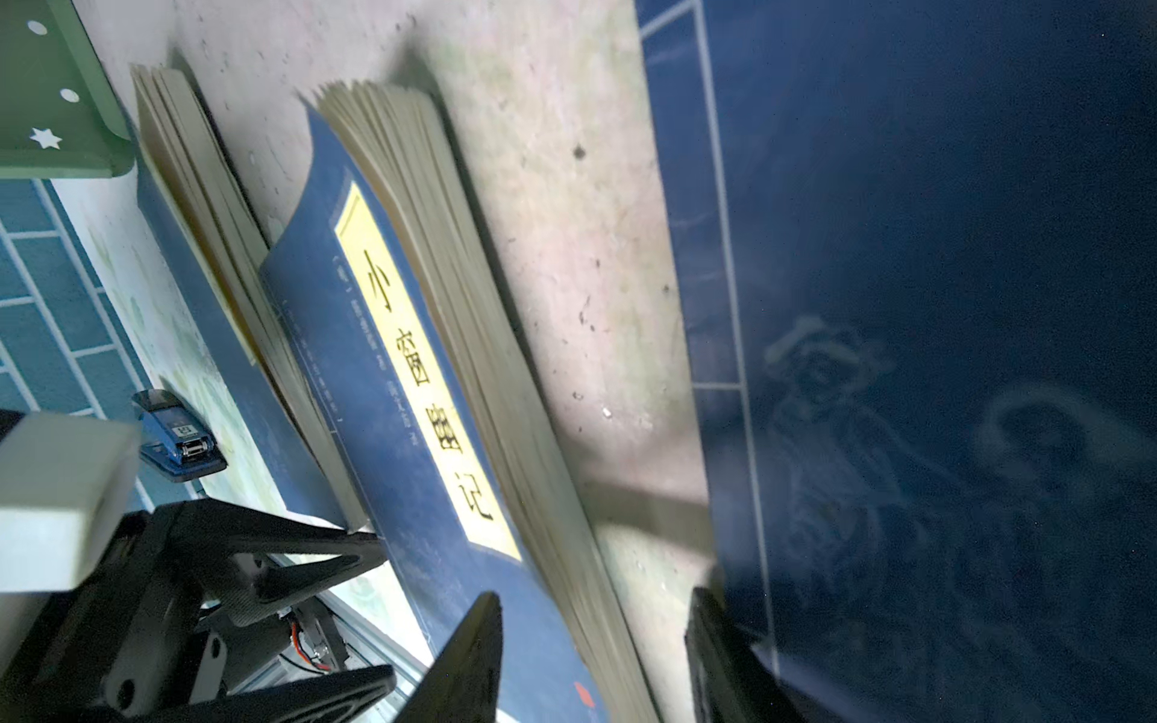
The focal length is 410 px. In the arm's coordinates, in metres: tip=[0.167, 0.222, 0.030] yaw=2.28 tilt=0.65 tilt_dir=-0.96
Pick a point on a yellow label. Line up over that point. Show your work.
Yellow label: pixel (359, 237)
Going straight down, the gripper lands at: (625, 557)
Offset right in the image ≈ -0.062 m
Offset up in the image ≈ 0.074 m
Image right, in the arm's axes = (cos(yaw), sin(yaw)) = (cos(2.28), sin(2.28)) = (-0.651, 0.759)
Image up, in the arm's axes = (-sin(yaw), cos(yaw)) = (-0.759, -0.651)
Move = offset right · image right + offset up · image up = -0.062 · (-0.651, 0.759) + 0.074 · (-0.759, -0.651) = (-0.016, -0.095) m
Goal = tip + move = (0.167, 0.222) + (-0.016, -0.095) = (0.151, 0.127) m
Length of the move = √((-0.016)² + (-0.095)²) = 0.096 m
Lined up before the move (within 0.02 m)? 0.096 ≥ 0.02, so no
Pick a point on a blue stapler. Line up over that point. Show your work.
Blue stapler: pixel (178, 447)
Going straight down, the gripper lands at: (625, 557)
Offset right in the image ≈ -0.428 m
Offset up in the image ≈ -0.109 m, after correcting for the viewing angle (in raw pixels, the point is above the landing spot)
Image right, in the arm's axes = (cos(yaw), sin(yaw)) = (cos(2.28), sin(2.28)) = (-0.651, 0.759)
Image up, in the arm's axes = (-sin(yaw), cos(yaw)) = (-0.759, -0.651)
Move = offset right · image right + offset up · image up = -0.428 · (-0.651, 0.759) + (-0.109) · (-0.759, -0.651) = (0.361, -0.254) m
Goal = tip + move = (0.167, 0.222) + (0.361, -0.254) = (0.528, -0.032) m
Length of the move = √(0.361² + (-0.254)²) = 0.441 m
Lined up before the move (within 0.02 m)? 0.441 ≥ 0.02, so no
